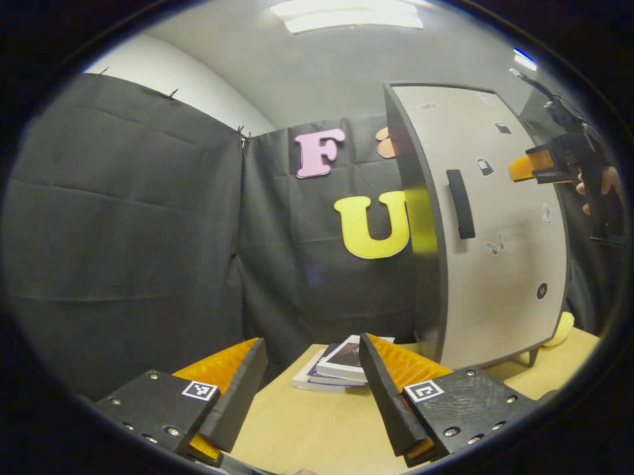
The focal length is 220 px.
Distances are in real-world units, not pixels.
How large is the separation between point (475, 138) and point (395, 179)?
656mm

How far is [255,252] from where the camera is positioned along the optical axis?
105.4 centimetres

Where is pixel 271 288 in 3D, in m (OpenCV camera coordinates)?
(-0.228, 0.294, 1.020)

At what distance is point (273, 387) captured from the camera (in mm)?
518

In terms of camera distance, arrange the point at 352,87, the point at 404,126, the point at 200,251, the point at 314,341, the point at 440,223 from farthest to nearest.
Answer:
the point at 352,87 > the point at 314,341 > the point at 200,251 > the point at 404,126 > the point at 440,223

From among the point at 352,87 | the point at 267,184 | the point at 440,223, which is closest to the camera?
the point at 440,223

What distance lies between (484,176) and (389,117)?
436 millimetres

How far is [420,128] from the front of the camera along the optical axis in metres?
0.40

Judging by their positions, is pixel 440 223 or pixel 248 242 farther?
pixel 248 242

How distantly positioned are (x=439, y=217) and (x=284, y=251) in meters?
0.79

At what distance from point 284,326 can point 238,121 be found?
2.24 metres

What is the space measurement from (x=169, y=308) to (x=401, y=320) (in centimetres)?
100.4

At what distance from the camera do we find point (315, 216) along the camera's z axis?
104.8cm

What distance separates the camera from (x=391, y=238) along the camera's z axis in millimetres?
924

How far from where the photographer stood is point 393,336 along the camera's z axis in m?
0.86

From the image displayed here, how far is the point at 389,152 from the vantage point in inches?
40.05

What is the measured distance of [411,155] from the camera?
45.9cm

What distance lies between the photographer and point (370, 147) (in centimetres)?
105.9

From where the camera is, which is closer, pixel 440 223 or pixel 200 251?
pixel 440 223

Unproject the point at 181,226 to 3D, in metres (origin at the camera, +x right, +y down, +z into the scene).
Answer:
(-0.579, -0.055, 0.769)

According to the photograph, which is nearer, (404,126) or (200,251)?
(404,126)

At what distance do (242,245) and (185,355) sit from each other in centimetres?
69.1

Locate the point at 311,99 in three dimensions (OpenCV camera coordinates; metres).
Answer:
(-0.057, -2.008, 2.169)
